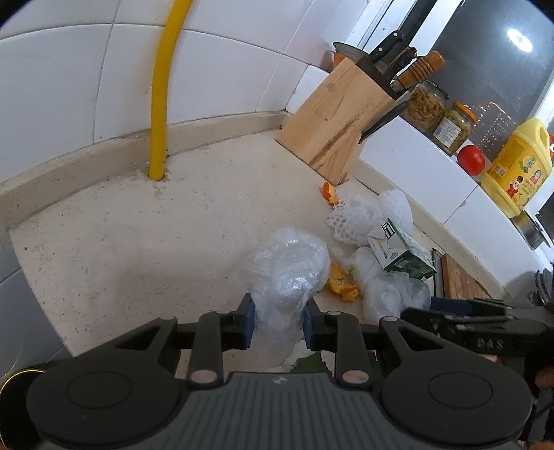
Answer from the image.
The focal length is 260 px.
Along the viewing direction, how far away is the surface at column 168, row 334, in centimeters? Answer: 8.0 cm.
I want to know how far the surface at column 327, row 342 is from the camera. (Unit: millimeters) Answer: 104 mm.
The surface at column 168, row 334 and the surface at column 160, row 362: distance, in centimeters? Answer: 1.5 cm.
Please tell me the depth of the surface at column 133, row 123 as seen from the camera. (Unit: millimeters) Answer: 232 mm.
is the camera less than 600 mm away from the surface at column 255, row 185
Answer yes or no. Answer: Yes.
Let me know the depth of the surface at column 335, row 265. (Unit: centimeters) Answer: 27.5 cm.
